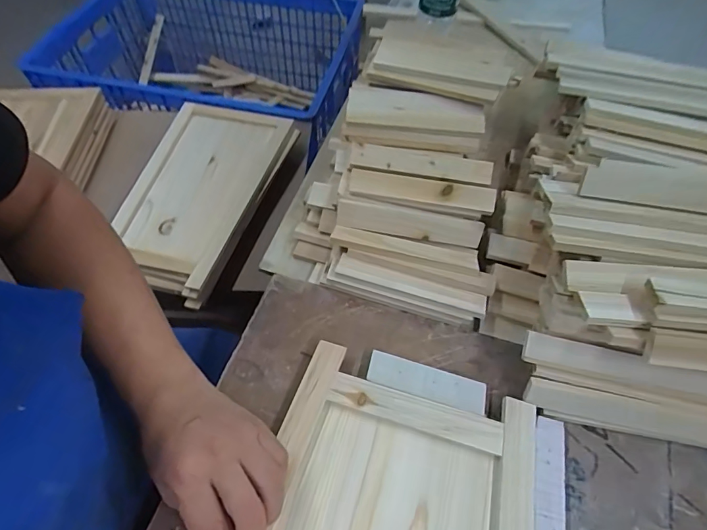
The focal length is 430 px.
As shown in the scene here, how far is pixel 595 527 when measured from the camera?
35.3 cm

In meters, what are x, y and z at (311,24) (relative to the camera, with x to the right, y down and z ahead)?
(-0.146, -0.827, 1.462)

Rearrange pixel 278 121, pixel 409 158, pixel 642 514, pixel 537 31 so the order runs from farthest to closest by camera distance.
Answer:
1. pixel 278 121
2. pixel 537 31
3. pixel 409 158
4. pixel 642 514

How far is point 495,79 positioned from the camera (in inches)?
18.66

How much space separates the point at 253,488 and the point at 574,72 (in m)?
0.599

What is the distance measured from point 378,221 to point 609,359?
0.251m

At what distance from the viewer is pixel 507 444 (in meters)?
0.369

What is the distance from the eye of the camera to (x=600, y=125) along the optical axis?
0.502 m

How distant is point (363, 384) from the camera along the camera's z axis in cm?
38.8

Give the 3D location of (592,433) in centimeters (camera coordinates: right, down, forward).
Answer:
(22.1, 15.6, 39.3)

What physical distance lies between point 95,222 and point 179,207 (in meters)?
0.552

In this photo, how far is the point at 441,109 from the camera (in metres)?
0.500

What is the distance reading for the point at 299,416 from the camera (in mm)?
371

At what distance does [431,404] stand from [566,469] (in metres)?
0.130

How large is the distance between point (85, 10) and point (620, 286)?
165.7 centimetres

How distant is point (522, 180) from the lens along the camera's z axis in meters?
0.541

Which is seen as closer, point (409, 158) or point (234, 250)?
point (409, 158)

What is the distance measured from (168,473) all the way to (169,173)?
2.647 ft

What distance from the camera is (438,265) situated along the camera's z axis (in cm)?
44.3

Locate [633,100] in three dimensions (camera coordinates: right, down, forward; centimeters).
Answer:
(34.2, -20.1, 52.0)

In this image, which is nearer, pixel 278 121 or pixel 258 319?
pixel 258 319

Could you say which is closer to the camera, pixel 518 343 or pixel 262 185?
pixel 518 343

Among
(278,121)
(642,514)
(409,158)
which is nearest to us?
(642,514)
